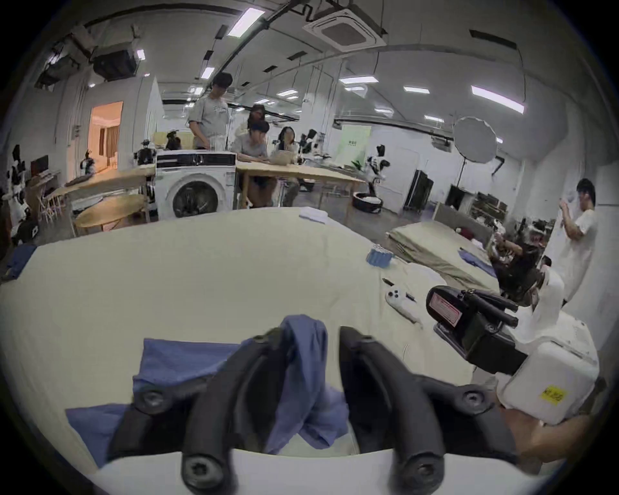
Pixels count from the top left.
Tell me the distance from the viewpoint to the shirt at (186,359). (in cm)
23.2 cm.

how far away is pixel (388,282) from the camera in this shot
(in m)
0.593 m from the camera.

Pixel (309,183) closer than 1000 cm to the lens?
yes

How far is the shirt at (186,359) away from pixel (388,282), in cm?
Around 60.7 cm.

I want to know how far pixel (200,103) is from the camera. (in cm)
It's roughly 116.8 cm from the lens.

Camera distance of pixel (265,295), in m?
The depth is 0.436 m.

